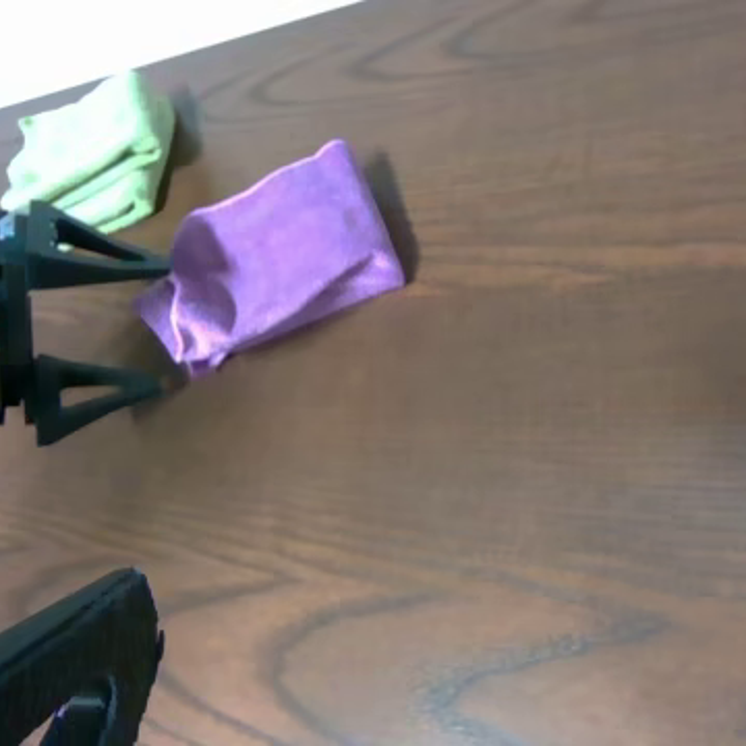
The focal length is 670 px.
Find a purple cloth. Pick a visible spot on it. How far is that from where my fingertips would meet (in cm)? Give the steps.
Where the fingertips would meet: pixel (464, 617), depth ≈ 9.5 cm
Purple cloth: pixel (280, 251), depth ≈ 42.7 cm
Ahead = object depth - fingertip depth = 42.7 - 9.5 = 33.2 cm
Right of the fingertips ≈ -11.8 cm
Down from the fingertips ≈ -11.0 cm
Straight-line distance = √(ahead² + right² + down²) = √(33.2² + (-11.8)² + (-11.0)²) = 36.9 cm
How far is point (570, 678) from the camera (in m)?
0.289
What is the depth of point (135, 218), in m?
0.587
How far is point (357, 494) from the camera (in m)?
0.375
